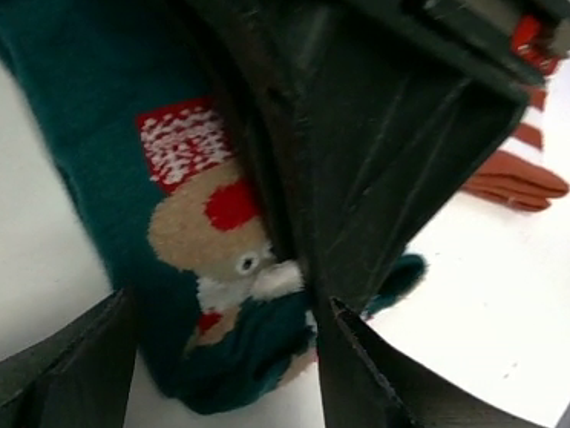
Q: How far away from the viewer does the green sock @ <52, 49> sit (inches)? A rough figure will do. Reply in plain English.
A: From the viewpoint of this photo, the green sock @ <52, 49> is 6 in away.
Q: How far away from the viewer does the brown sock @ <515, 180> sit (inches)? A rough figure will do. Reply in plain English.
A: From the viewpoint of this photo, the brown sock @ <515, 180> is 10 in away.
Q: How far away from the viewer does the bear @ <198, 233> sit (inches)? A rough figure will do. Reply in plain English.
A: From the viewpoint of this photo, the bear @ <198, 233> is 6 in away.
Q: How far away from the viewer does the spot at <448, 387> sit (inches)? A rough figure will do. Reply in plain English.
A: From the viewpoint of this photo, the spot at <448, 387> is 4 in away.
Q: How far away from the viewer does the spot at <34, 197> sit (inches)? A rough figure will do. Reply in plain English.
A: From the viewpoint of this photo, the spot at <34, 197> is 6 in away.
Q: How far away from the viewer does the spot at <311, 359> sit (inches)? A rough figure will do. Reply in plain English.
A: From the viewpoint of this photo, the spot at <311, 359> is 7 in away.
